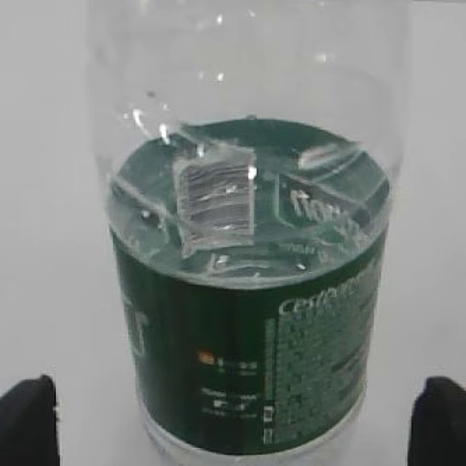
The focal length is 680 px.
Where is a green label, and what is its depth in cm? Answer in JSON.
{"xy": [249, 371], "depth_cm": 13.8}
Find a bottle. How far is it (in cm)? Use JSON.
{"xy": [249, 70], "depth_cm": 34.7}
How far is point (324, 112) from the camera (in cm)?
31.7
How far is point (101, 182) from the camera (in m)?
0.278
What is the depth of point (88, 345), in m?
0.216
